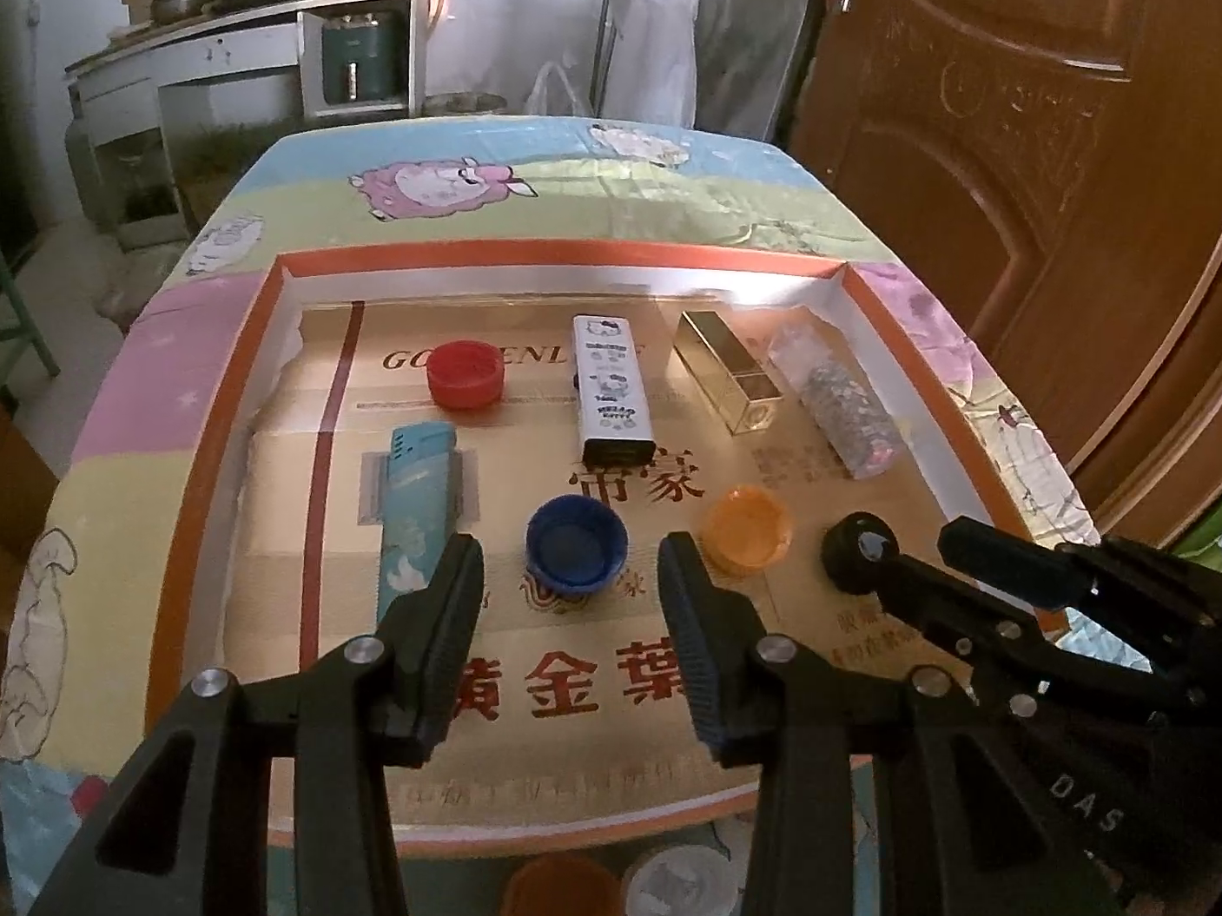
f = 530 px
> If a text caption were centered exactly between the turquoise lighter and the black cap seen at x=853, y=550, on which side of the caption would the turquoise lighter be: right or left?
left
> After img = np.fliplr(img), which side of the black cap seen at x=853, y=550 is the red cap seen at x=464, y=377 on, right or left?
right
